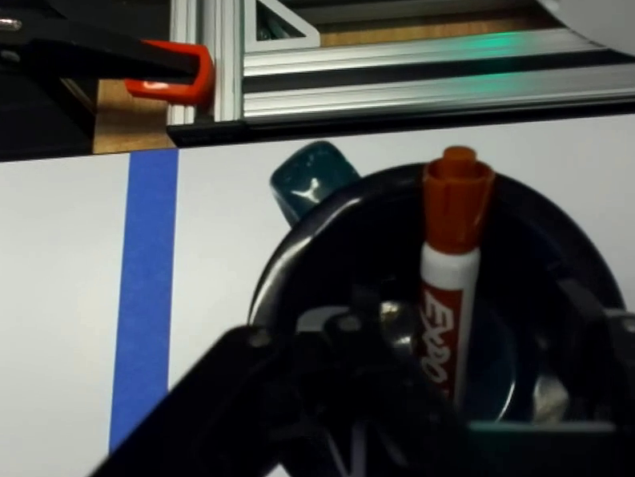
(1) How far away from the viewer does the smooth marker at (454, 277) sit?
Solution: 16.3 centimeters
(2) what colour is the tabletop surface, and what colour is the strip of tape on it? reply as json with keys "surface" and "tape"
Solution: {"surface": "white", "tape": "blue"}
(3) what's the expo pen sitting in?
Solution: a dark mug
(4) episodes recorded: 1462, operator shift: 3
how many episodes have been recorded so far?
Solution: 1462 episodes
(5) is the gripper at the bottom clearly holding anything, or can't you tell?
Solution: can't tell, its fingers are too dark
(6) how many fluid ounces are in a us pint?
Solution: 16 fluid ounces
